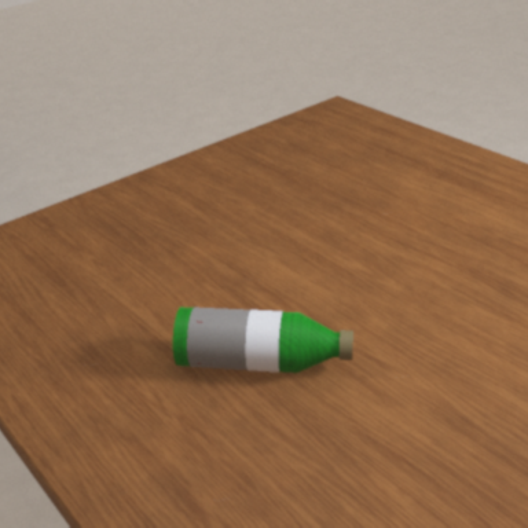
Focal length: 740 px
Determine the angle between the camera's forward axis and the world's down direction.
56 degrees
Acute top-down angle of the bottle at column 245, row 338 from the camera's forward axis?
82 degrees
